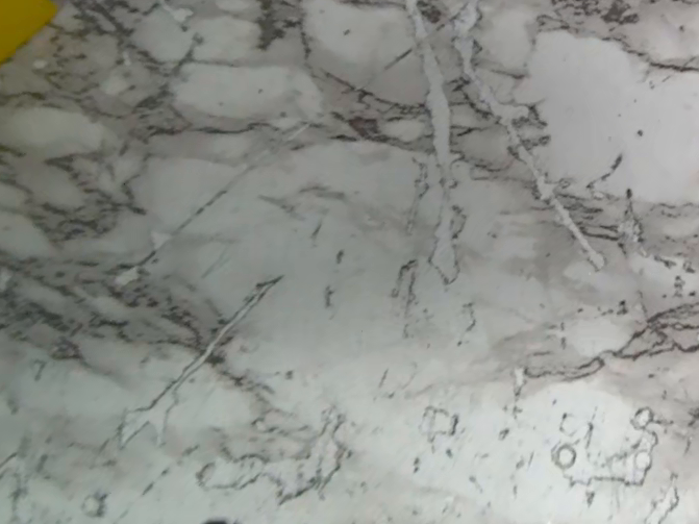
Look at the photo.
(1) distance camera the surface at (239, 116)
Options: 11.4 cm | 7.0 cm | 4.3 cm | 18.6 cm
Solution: 18.6 cm
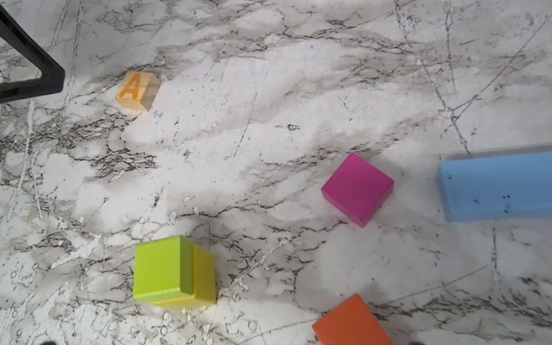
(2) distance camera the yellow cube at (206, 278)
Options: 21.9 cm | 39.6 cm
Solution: 21.9 cm
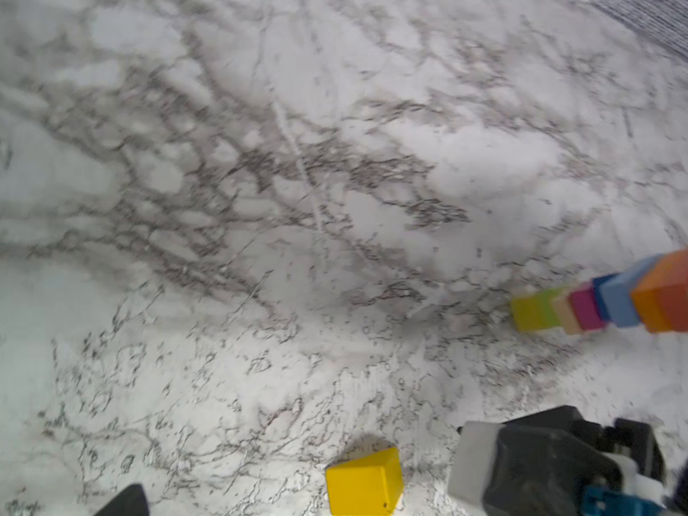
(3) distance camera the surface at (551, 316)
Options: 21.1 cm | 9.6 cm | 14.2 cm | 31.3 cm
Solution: 31.3 cm
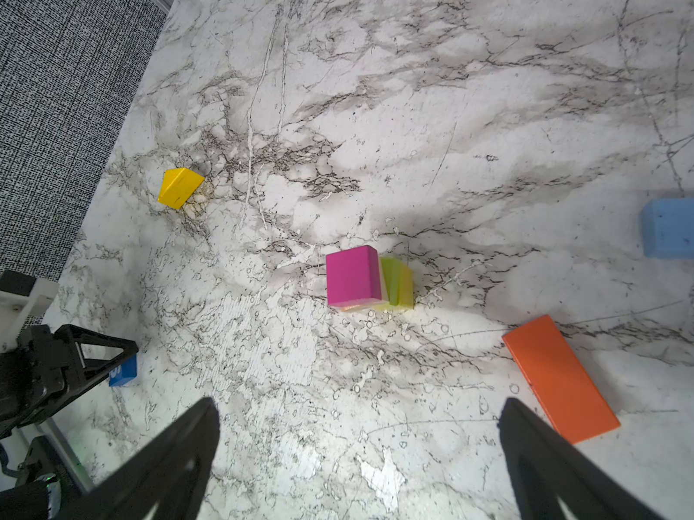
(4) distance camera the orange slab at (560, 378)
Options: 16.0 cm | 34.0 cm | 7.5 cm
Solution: 16.0 cm
